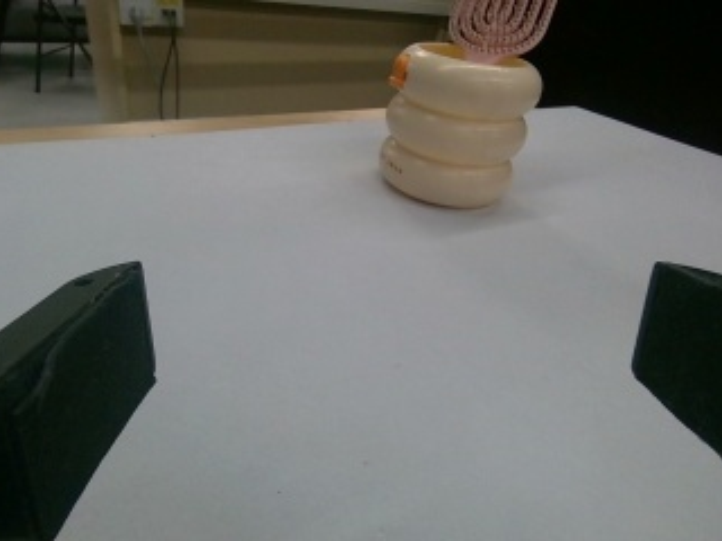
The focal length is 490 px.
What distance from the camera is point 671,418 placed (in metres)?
0.216

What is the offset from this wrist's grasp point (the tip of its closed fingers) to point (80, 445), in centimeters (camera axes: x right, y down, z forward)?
(-4.5, 2.3, -4.5)

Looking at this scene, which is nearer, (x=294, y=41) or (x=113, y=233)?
(x=113, y=233)

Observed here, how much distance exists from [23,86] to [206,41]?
6.263ft

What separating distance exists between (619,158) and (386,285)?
1.261ft

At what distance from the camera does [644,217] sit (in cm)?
40.6

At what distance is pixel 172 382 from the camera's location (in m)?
0.192

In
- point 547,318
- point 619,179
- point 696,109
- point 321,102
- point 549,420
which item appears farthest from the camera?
point 321,102

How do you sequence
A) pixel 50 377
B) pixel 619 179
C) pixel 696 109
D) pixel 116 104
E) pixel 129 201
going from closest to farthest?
pixel 50 377, pixel 129 201, pixel 619 179, pixel 696 109, pixel 116 104

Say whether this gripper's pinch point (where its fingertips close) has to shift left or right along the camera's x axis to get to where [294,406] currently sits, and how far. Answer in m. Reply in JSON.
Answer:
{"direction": "left", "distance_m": 0.031}

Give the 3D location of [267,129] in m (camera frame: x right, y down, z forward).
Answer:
(-0.091, -0.136, 0.468)

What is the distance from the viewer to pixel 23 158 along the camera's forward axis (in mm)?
344

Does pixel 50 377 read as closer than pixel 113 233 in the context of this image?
Yes

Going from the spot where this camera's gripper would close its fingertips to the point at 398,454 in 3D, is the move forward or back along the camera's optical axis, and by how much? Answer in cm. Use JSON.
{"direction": "forward", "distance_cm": 6.8}

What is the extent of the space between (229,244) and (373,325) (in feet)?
0.338

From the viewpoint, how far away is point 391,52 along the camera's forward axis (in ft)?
5.575

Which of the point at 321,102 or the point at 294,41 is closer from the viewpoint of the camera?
the point at 294,41

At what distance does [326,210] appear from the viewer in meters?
0.338

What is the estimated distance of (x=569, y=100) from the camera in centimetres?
103.7

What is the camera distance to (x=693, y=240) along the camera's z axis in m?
0.382

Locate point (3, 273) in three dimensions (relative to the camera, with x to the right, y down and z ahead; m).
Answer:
(-0.176, 0.002, 0.233)

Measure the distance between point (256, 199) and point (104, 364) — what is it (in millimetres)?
273

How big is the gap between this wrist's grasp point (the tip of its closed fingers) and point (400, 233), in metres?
0.216

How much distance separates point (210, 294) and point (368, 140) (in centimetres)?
28.3

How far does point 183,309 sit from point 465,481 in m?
0.144

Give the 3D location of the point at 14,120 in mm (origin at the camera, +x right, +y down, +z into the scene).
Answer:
(-1626, -704, 2215)

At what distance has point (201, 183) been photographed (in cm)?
34.8
